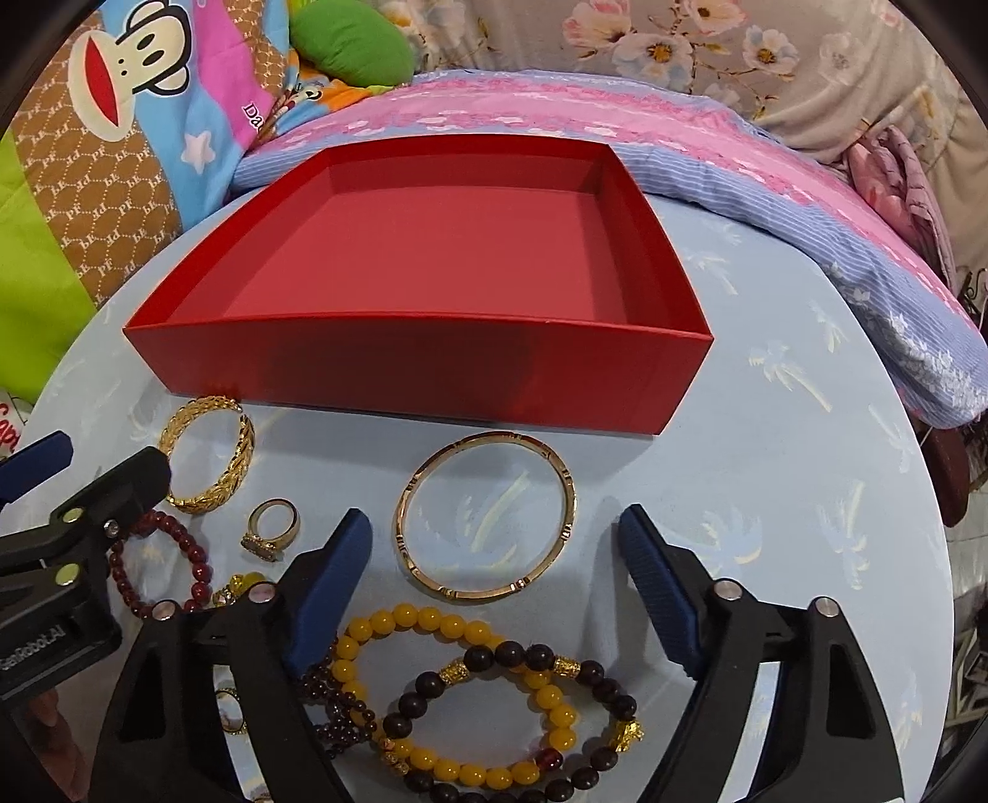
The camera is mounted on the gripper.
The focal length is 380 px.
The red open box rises 5.2 cm from the table.
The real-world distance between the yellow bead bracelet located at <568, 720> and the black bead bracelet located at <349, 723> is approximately 6.1 cm.
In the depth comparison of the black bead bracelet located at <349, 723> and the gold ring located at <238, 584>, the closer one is the black bead bracelet.
